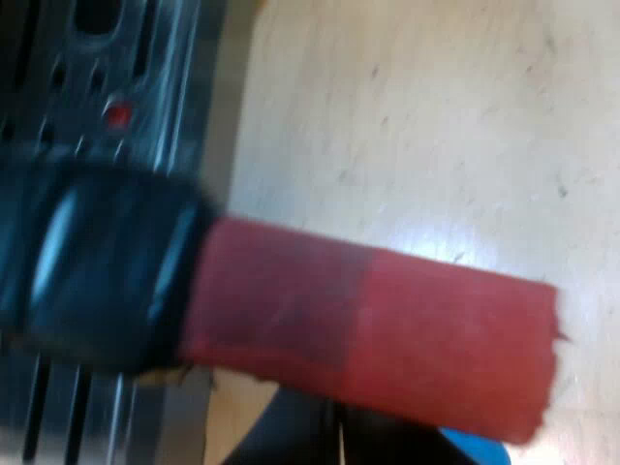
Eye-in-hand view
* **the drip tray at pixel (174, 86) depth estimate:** 22.8 cm.
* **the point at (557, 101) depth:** 28.2 cm.
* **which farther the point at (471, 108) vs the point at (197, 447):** The point at (471, 108).
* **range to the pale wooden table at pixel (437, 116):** 28.3 cm.
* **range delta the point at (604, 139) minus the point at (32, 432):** 7.2 cm.
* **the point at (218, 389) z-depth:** 25.9 cm.
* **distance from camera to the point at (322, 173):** 28.0 cm.
